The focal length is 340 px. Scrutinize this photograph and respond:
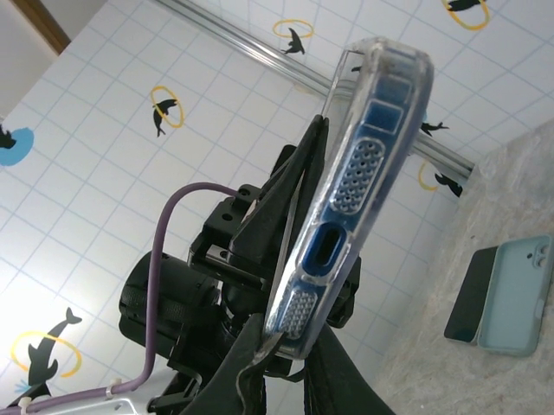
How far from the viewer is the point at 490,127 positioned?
0.657 m

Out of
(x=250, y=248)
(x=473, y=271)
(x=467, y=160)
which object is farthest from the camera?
(x=467, y=160)

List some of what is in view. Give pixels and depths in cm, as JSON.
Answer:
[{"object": "blue phone", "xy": [359, 186], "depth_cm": 5.8}]

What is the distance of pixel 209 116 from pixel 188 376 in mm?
617

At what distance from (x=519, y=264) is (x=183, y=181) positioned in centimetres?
62.0

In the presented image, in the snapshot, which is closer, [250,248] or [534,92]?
[250,248]

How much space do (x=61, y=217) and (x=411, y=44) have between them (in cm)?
76.5

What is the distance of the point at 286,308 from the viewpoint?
70mm

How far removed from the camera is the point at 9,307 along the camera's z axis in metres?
0.663

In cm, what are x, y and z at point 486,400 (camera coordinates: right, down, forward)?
(22.5, 21.1, 36.6)

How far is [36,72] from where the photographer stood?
186.0 centimetres

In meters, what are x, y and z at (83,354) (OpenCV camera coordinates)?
(-0.386, 0.289, 0.657)

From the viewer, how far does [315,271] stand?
0.066 m

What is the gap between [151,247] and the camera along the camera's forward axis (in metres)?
0.709

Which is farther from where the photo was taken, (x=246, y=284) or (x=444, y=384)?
(x=444, y=384)

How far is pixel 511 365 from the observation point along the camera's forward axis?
1.187 feet

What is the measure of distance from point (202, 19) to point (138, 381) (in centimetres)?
78.9

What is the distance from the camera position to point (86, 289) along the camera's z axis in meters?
0.682
